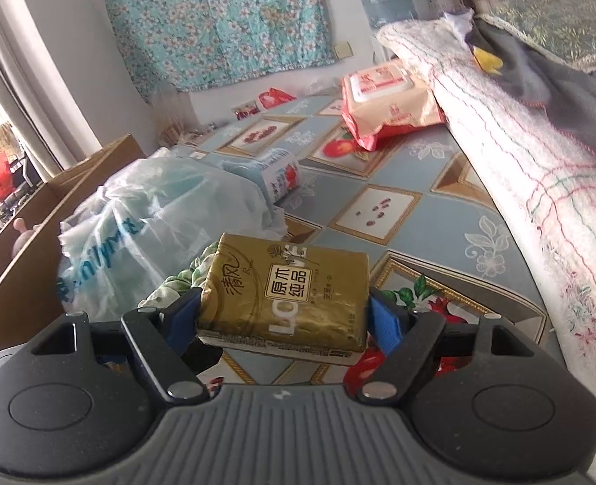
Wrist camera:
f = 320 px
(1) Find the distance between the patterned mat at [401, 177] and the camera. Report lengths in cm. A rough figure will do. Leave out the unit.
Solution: 33
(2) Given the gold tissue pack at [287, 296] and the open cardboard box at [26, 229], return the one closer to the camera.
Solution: gold tissue pack
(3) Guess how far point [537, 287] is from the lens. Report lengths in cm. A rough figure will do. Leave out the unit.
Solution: 19
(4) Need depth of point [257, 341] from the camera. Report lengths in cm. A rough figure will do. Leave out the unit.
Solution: 11
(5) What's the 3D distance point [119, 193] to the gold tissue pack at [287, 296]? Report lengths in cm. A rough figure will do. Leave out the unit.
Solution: 25
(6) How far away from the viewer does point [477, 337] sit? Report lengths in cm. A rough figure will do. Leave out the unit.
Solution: 7
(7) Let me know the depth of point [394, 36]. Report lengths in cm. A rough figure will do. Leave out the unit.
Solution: 50
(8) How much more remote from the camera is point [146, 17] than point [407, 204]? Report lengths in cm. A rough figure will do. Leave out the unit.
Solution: 121
